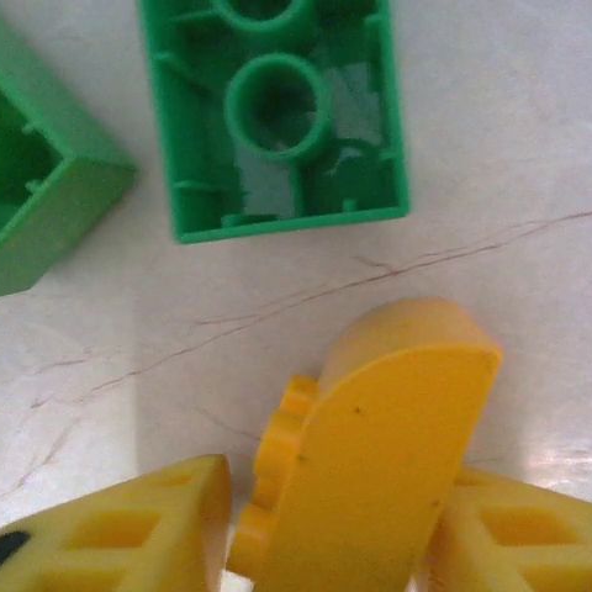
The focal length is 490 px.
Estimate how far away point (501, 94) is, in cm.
7.8
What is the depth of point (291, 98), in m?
0.079
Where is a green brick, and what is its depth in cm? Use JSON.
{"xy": [276, 91], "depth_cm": 7.4}
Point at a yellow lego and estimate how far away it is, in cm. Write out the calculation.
Location: (361, 450)
Endpoints: (274, 415), (450, 486)
Apparent size = √((450 - 274)² + (486 - 415)²) = 190 px
Actual size ≈ 2.5 cm
Depth = focal length × actual size / apparent size = 490 × 2.5 / 190 = 6.4 cm
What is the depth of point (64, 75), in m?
0.086
